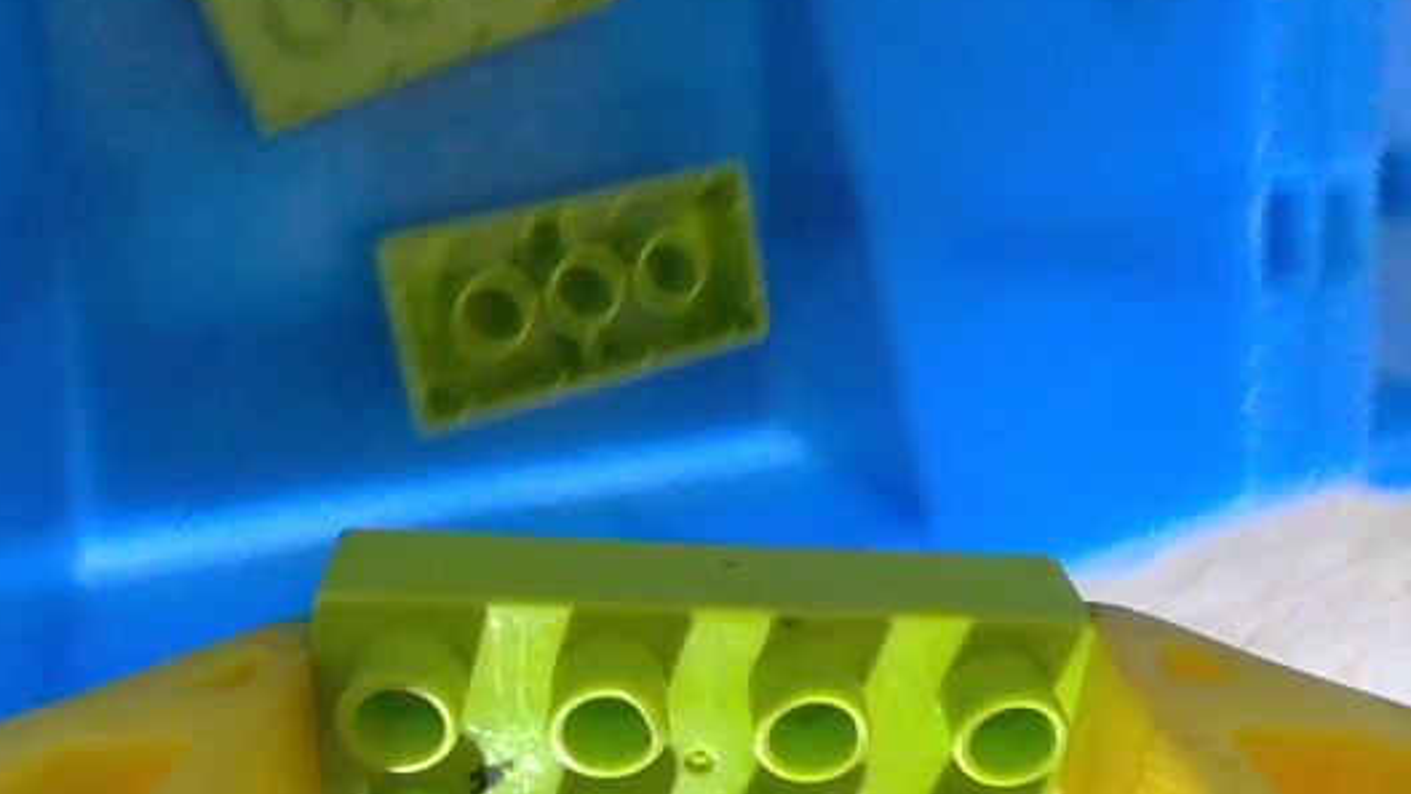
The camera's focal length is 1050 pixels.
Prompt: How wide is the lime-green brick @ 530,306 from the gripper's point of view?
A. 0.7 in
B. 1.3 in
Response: B.

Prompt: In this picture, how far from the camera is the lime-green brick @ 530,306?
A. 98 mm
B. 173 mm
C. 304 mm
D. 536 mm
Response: B.

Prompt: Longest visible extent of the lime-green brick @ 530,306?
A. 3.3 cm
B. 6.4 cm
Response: B.

